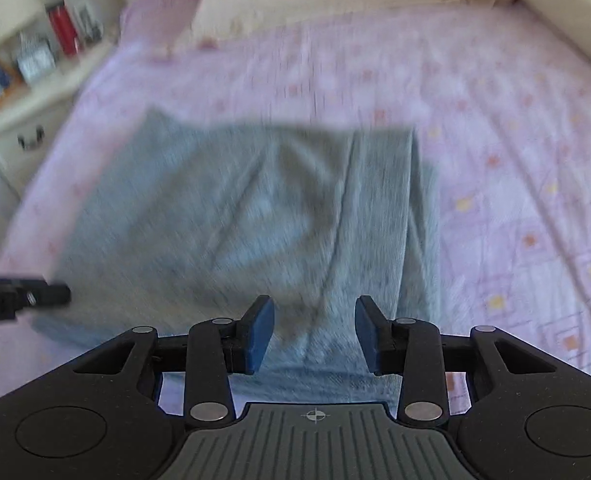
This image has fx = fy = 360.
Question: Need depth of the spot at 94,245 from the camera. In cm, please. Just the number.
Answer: 26.8

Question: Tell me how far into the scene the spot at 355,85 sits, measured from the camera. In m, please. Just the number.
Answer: 0.382

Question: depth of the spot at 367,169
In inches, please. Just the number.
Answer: 9.5

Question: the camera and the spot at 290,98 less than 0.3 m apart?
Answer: No

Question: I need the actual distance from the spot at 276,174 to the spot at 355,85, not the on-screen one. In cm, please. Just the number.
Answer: 19.2

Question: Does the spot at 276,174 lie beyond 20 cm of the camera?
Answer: Yes

